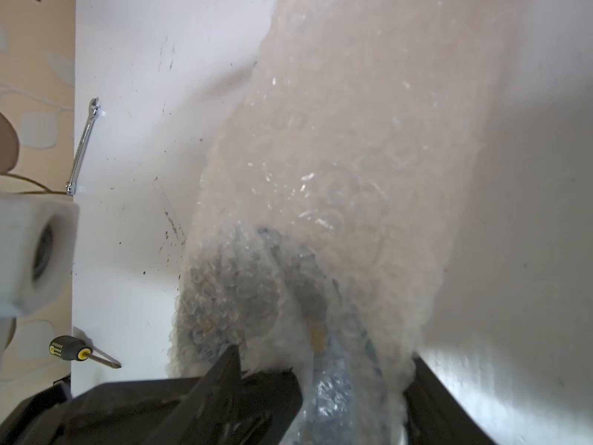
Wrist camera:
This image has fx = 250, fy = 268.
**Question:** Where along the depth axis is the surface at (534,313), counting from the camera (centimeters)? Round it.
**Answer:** 9 centimeters

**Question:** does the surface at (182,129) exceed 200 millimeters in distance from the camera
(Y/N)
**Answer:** Y

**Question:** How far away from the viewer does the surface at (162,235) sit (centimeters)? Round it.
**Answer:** 26 centimeters

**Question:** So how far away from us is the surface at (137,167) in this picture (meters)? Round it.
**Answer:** 0.30 meters

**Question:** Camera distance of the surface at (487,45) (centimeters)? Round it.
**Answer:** 10 centimeters

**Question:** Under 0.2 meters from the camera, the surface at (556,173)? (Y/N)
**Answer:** Y

